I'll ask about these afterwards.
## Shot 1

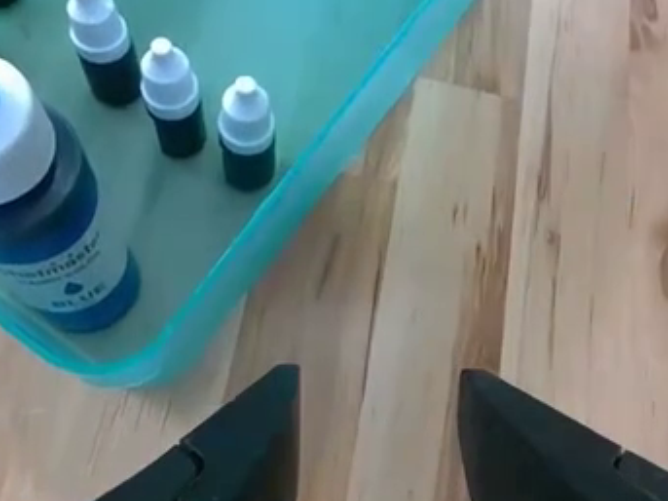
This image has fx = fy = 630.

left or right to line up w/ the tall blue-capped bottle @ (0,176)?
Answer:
left
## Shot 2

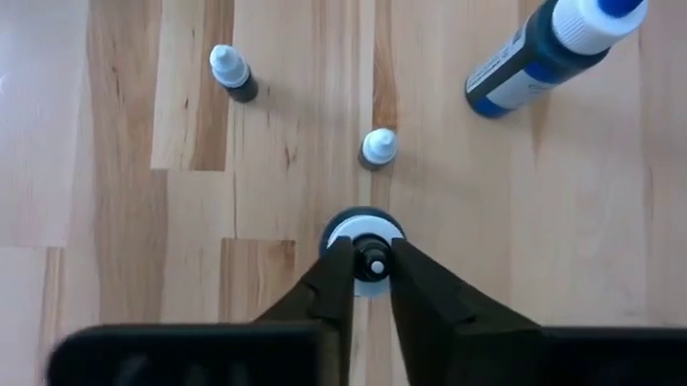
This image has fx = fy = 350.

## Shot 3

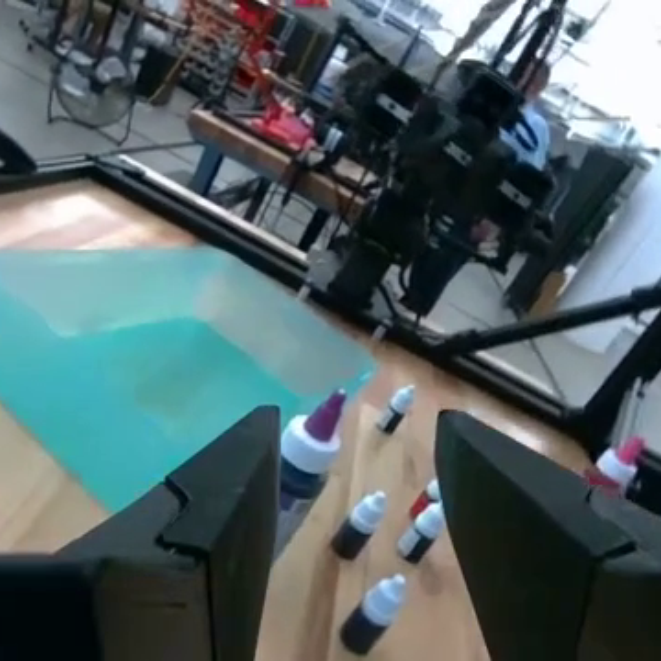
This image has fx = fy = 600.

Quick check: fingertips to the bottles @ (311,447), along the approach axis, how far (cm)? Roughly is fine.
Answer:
14
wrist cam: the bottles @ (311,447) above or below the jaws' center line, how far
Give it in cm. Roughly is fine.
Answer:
9 down
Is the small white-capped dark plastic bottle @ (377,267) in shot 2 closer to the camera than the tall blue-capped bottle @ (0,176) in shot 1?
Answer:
yes
